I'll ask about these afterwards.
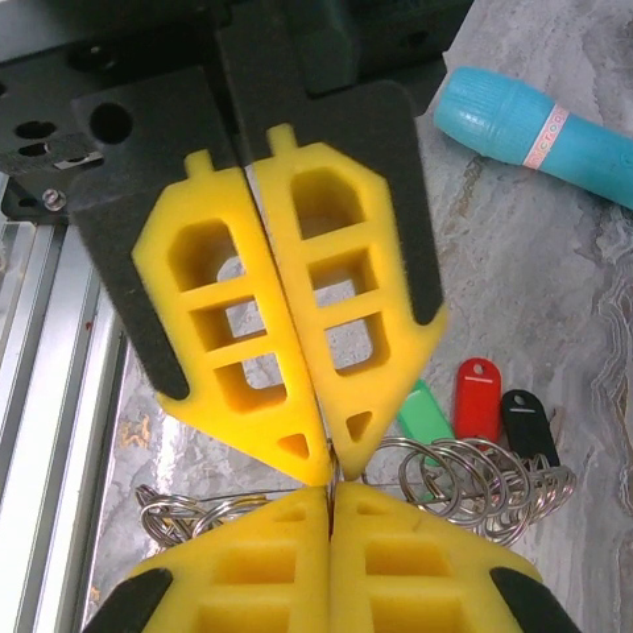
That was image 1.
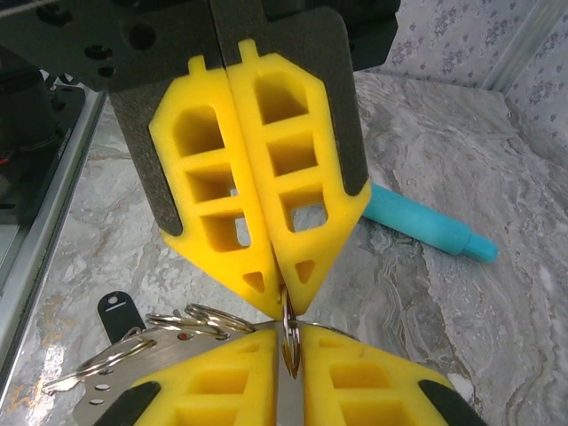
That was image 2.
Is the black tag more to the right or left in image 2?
left

